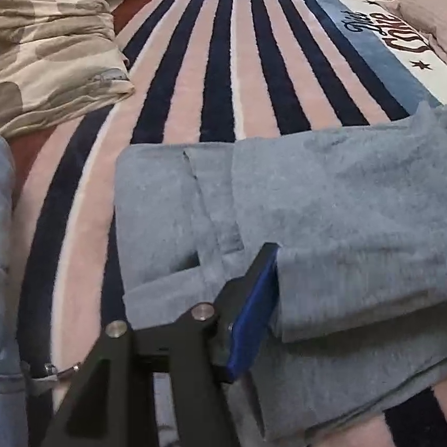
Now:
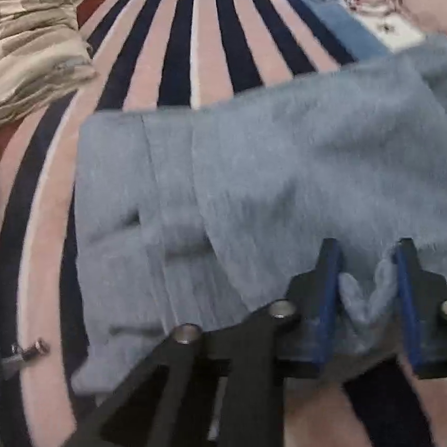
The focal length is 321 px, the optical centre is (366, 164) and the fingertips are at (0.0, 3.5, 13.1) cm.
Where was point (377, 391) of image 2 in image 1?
[414, 421]
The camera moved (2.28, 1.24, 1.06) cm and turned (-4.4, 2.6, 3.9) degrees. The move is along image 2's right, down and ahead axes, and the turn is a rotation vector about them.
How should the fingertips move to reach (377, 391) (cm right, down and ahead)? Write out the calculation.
Match in image 1: (414, 421)
Lens distortion: too large to triangulate
Estimated depth ≈ 12.7 cm
Right of the camera ≈ 0.5 cm
Down from the camera ≈ 11.0 cm
Offset = (right, down, depth) - fingertips = (0.5, 11.0, 12.7) - (0.0, 3.5, 13.1) = (0.5, 7.5, -0.4) cm
Between the fingers? no
